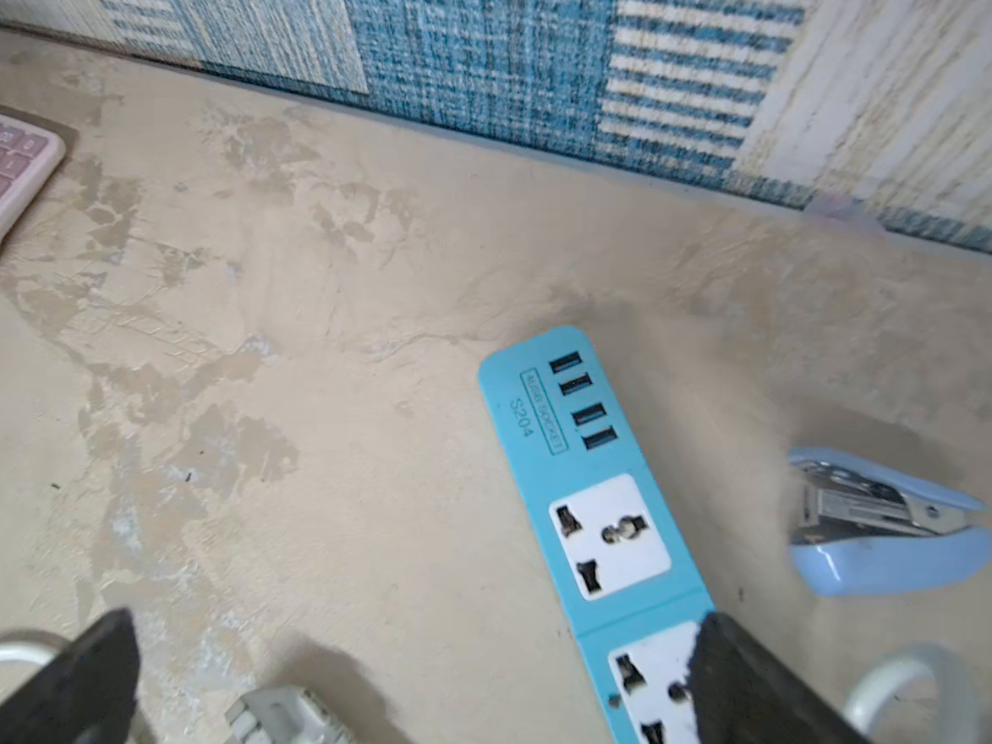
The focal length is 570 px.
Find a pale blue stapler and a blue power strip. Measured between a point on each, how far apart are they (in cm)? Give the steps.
Pale blue stapler: pixel (885, 537), depth ≈ 20.2 cm
Blue power strip: pixel (637, 600), depth ≈ 20.5 cm
Offset in the image plane ≈ 9.0 cm
Depth offset = 20.5 - 20.2 = 0.3 cm
Total distance = √(offset in the image plane² + depth offset²) = √(9.0² + 0.3²) = 9.0 cm
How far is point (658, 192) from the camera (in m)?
0.290
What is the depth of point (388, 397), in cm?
27.9
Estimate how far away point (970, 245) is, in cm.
27.1
